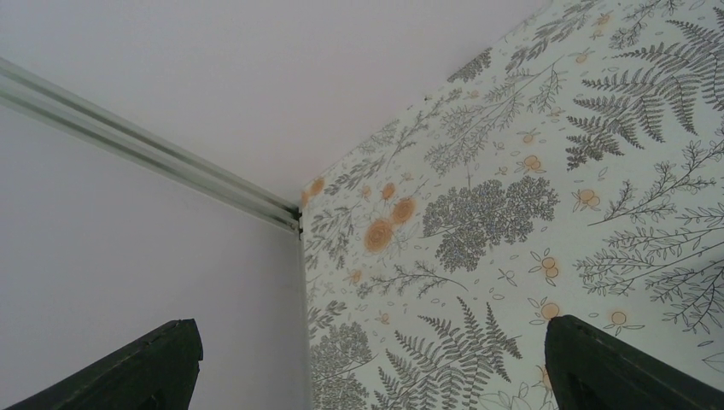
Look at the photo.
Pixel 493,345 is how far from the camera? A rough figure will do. About 29 cm.
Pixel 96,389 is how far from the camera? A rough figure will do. About 6 cm.
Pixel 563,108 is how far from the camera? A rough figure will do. About 33 cm.
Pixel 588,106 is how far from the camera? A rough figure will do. About 32 cm.
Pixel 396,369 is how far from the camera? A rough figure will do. About 34 cm.
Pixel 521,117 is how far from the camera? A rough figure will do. About 36 cm.
